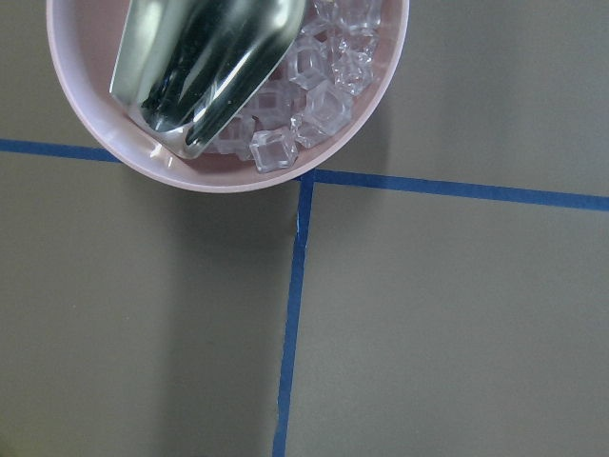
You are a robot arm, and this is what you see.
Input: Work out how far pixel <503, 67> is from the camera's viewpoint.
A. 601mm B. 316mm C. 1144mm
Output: B
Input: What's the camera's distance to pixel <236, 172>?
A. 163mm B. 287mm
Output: B
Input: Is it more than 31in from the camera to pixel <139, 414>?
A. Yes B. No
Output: B
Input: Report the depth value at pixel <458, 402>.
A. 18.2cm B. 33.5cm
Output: B
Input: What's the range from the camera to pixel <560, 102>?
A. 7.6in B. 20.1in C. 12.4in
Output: C
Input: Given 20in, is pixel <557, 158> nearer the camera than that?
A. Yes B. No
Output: A
